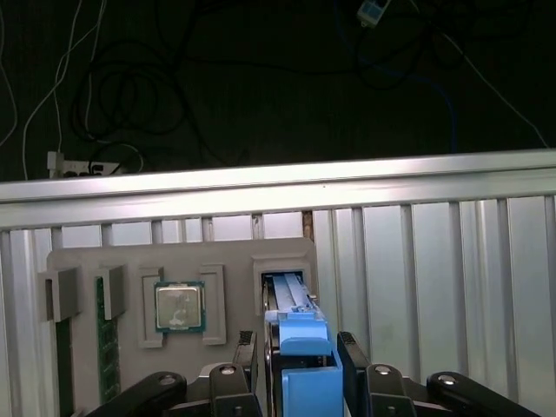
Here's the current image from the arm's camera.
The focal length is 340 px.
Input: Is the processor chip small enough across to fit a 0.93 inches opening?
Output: No
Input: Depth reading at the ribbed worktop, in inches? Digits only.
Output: 10.8
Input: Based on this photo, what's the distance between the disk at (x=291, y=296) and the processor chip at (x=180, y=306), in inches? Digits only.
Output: 4.3
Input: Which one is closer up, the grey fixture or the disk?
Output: disk
